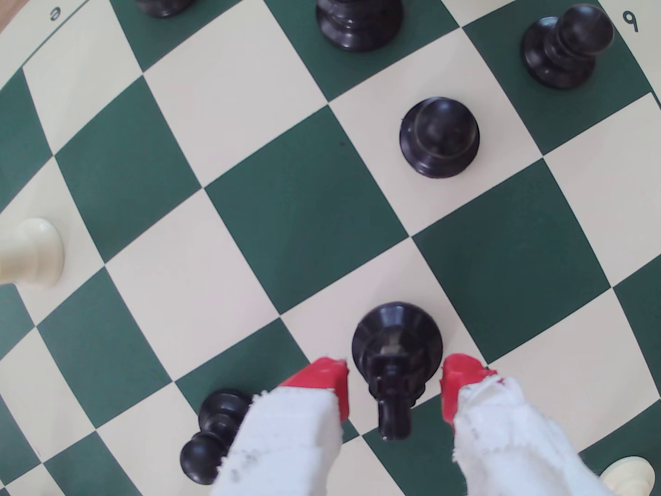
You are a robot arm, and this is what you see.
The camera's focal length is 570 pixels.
**Question:** what depth is the spot at (396, 348) at
Measure in centimetres.
**Answer:** around 11.4 cm

**Question:** The spot at (396, 348) and the spot at (211, 112): distance? Measure in centimetres.
**Answer:** around 7.4 cm

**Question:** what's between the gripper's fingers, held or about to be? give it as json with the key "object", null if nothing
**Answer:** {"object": "black chess piece"}

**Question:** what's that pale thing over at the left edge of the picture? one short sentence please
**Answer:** it's a white chess piece.

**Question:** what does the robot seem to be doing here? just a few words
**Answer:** picking up or placing a chess piece

**Question:** Where along the depth axis is the spot at (146, 358), counting from the camera? Measure in centimetres.
**Answer:** around 14.7 cm

